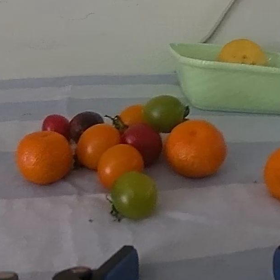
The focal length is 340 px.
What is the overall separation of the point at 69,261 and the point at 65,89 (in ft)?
0.921

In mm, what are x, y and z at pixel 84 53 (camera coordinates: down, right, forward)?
(-126, -84, 482)

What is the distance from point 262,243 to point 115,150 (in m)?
0.104

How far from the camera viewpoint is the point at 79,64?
1.604 feet

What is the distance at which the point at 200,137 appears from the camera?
22.0 centimetres

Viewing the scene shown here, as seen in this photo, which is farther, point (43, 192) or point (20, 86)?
point (20, 86)

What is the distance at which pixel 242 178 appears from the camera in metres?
0.233

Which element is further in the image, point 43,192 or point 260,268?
point 43,192

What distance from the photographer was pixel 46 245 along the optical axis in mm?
173

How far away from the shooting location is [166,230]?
0.611ft

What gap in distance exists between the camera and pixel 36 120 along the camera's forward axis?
0.316m

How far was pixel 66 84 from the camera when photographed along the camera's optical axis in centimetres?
43.3

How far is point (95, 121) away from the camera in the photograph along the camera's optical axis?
253 mm

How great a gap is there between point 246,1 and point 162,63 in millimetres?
165

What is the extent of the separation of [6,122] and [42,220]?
0.154 m

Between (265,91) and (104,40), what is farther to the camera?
(104,40)

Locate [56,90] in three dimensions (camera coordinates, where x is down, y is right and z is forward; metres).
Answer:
(-0.062, -0.103, 0.406)
